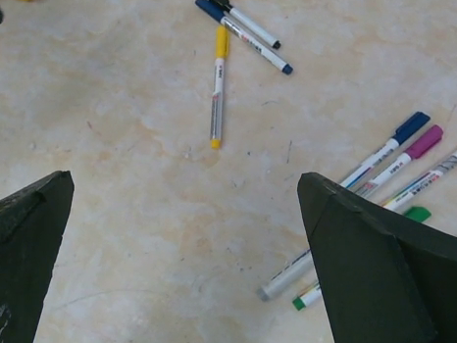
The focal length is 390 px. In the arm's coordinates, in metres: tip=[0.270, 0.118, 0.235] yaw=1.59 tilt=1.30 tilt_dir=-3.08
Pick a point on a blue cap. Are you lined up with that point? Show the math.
Blue cap: pixel (419, 119)
Going straight down, the gripper lands at: (220, 249)
Gap right in the image ≈ 0.190 m
Gap up in the image ≈ 0.112 m
Image right, in the arm's axes = (cos(yaw), sin(yaw)) = (cos(1.59), sin(1.59)) = (-0.019, 1.000)
Image up, in the arm's axes = (-sin(yaw), cos(yaw)) = (-1.000, -0.019)
Move = gap right · image right + gap up · image up = 0.190 · (-0.019, 1.000) + 0.112 · (-1.000, -0.019) = (-0.116, 0.188) m
Target = tip + move = (0.270, 0.118) + (-0.116, 0.188) = (0.154, 0.306) m
Length of the move = √((-0.116)² + 0.188²) = 0.221 m
Lined up (within 0.02 m)? 0.221 ≥ 0.02, so no
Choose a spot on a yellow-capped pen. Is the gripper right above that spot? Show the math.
Yellow-capped pen: pixel (221, 35)
Going straight down, the gripper lands at: (220, 249)
Gap right in the image ≈ 0.007 m
Gap up in the image ≈ 0.225 m
Image right, in the arm's axes = (cos(yaw), sin(yaw)) = (cos(1.59), sin(1.59)) = (-0.019, 1.000)
Image up, in the arm's axes = (-sin(yaw), cos(yaw)) = (-1.000, -0.019)
Move = gap right · image right + gap up · image up = 0.007 · (-0.019, 1.000) + 0.225 · (-1.000, -0.019) = (-0.225, 0.003) m
Target = tip + move = (0.270, 0.118) + (-0.225, 0.003) = (0.045, 0.121) m
Length of the move = √((-0.225)² + 0.003²) = 0.225 m
Lined up (within 0.02 m)? 0.225 ≥ 0.02, so no
